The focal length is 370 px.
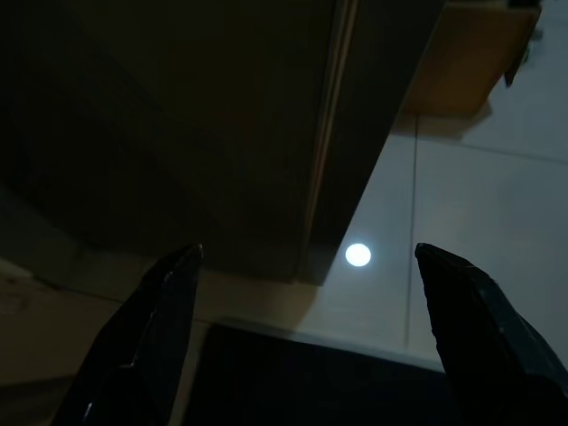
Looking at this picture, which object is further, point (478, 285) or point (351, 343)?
point (351, 343)

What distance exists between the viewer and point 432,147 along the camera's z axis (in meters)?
0.983

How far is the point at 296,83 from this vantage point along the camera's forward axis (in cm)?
27.1

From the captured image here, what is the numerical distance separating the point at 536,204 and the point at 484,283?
102.2 centimetres

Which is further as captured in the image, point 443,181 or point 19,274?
point 443,181

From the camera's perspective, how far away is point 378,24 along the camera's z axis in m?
0.215

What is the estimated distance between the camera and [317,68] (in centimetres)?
25.4

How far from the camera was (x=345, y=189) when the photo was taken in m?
0.391

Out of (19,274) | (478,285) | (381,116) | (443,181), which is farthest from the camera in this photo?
(443,181)

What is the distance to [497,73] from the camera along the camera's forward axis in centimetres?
86.4

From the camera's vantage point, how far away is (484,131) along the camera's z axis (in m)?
1.014

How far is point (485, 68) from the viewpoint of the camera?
0.860 meters

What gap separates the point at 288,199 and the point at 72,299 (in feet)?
2.103

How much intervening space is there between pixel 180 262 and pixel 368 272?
2.539 ft

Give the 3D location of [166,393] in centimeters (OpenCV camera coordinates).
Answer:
(-2.7, 4.1, 8.2)

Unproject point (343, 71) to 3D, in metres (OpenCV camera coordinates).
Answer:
(0.042, -0.100, 0.253)

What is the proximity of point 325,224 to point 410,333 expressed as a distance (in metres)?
0.431

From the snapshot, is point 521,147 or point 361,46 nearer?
point 361,46

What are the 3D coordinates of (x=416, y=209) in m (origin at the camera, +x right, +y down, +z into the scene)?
(0.329, -0.009, 0.897)

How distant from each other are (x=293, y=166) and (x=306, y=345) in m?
0.505

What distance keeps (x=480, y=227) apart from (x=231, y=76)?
0.810m

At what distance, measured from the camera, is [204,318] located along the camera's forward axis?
2.581 ft

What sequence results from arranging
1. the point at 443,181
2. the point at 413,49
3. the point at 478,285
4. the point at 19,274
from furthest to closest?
the point at 443,181 > the point at 19,274 > the point at 413,49 > the point at 478,285
